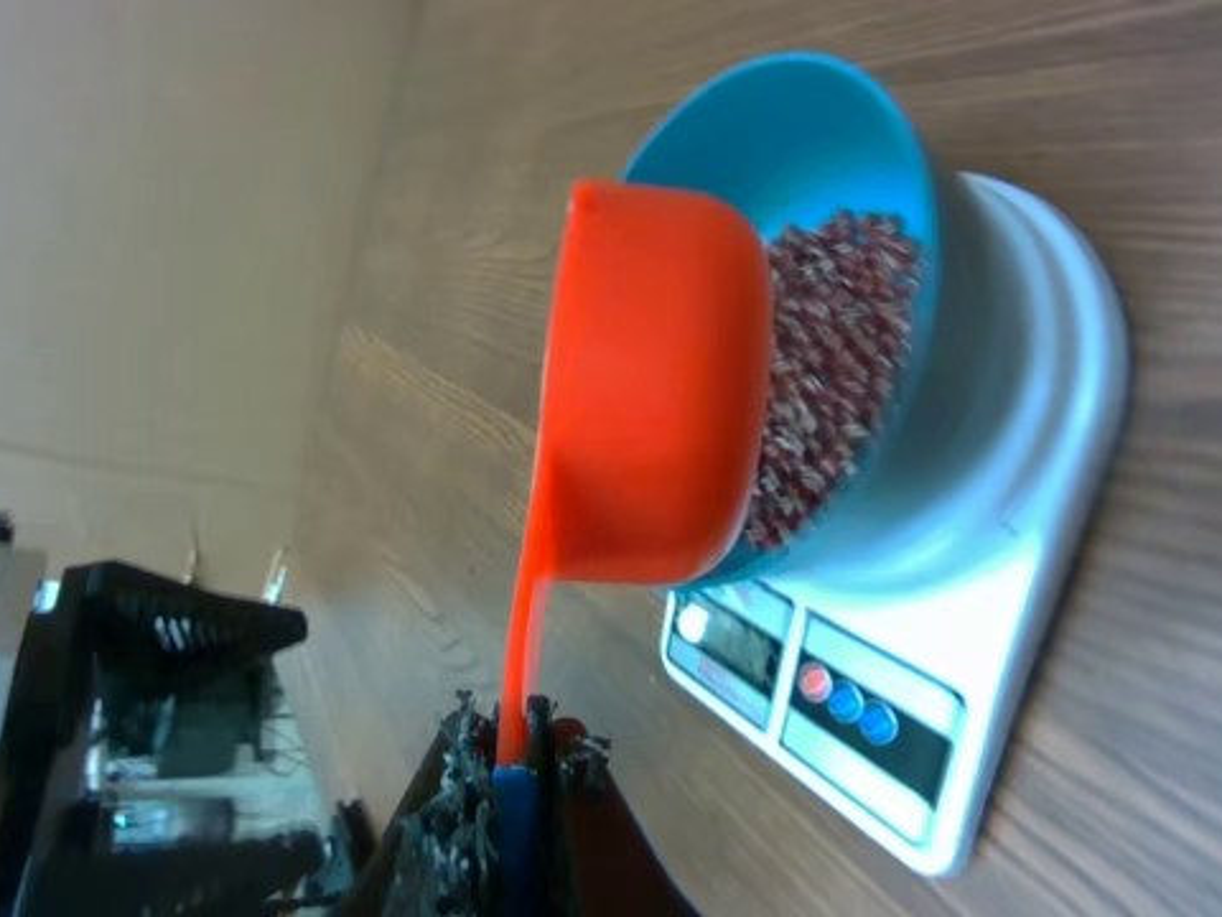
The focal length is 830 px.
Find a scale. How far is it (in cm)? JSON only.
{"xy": [859, 658], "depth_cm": 28.2}
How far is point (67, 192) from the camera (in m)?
0.856
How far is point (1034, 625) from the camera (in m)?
0.241
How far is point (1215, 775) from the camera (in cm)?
21.1
